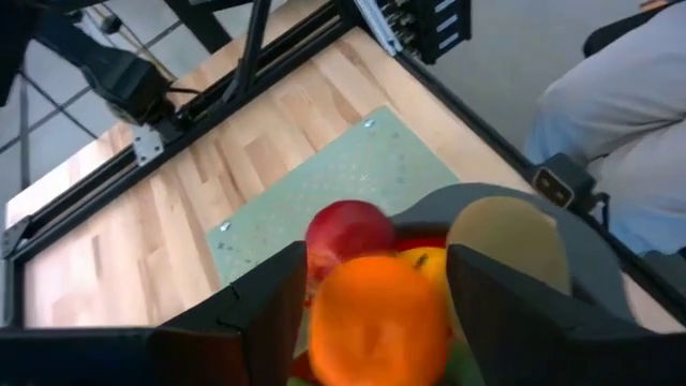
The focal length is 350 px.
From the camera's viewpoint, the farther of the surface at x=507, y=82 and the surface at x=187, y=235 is the surface at x=507, y=82.
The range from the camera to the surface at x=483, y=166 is 42 cm.
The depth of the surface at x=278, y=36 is 62 cm.
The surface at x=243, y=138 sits 57 cm from the camera.
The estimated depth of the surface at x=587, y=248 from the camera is 16 cm.
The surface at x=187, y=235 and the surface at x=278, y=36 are 38 cm apart.
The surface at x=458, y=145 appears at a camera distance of 44 cm.
